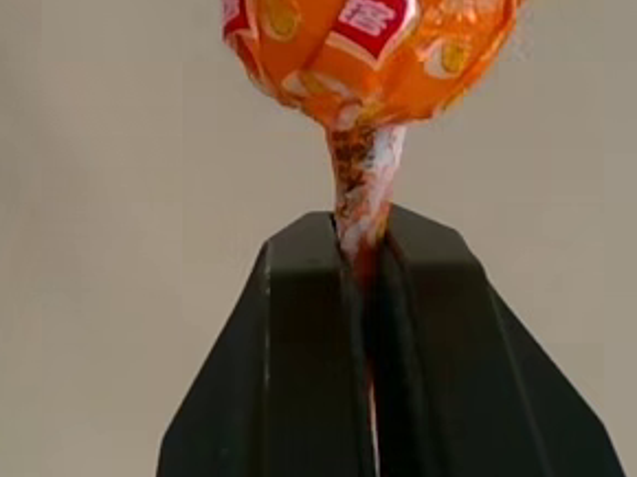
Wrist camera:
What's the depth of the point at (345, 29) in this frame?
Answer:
8.2 centimeters.
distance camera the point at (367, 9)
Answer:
8.2 centimeters.
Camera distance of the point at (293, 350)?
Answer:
7.2 centimeters.
